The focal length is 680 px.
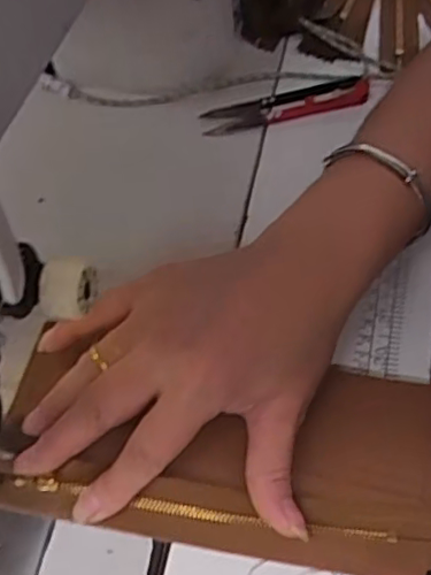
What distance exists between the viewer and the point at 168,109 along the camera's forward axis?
454mm

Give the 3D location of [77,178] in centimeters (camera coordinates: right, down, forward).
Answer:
(-8.0, -6.2, 42.8)

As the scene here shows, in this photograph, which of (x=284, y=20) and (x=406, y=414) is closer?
(x=406, y=414)

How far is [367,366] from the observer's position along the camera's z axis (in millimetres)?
338

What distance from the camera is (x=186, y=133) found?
442 millimetres

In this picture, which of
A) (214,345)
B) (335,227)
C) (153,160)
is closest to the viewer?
(214,345)

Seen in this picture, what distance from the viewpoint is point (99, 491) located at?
304 millimetres

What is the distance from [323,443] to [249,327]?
7.4 centimetres

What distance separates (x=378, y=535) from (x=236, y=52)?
0.33 metres

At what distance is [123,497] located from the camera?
0.30m

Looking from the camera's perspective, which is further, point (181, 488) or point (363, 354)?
point (363, 354)

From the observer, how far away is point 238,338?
0.933 feet

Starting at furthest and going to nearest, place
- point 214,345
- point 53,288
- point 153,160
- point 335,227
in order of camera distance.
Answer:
point 153,160 > point 335,227 > point 214,345 > point 53,288

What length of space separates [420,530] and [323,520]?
0.04m

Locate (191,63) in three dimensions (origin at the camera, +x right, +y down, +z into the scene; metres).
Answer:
(-0.013, -0.141, 0.463)

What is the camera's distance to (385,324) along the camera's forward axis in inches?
13.75

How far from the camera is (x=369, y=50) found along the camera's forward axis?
1.515ft

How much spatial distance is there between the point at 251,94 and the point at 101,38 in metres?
0.09

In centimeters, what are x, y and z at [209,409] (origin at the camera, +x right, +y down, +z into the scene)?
(-0.2, 5.1, 28.2)

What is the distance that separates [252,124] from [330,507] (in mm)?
248

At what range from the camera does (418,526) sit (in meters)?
0.28

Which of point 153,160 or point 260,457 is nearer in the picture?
point 260,457

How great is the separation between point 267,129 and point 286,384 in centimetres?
19.8
